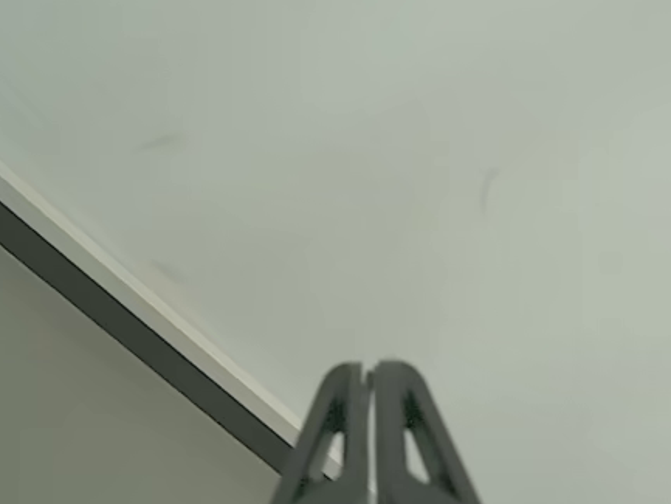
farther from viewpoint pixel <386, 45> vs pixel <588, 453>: pixel <588, 453>
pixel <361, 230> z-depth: 653 mm
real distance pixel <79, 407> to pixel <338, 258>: 268 mm
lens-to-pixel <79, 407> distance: 673 mm
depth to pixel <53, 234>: 708 mm
